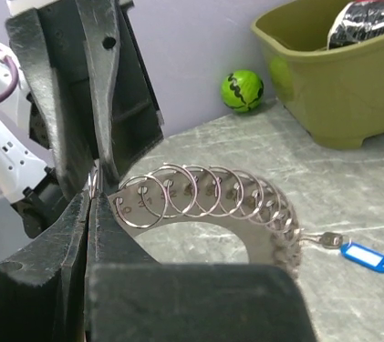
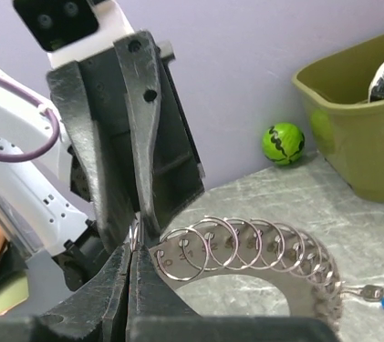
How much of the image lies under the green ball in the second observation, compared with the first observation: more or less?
less

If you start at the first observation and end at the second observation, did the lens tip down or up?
up

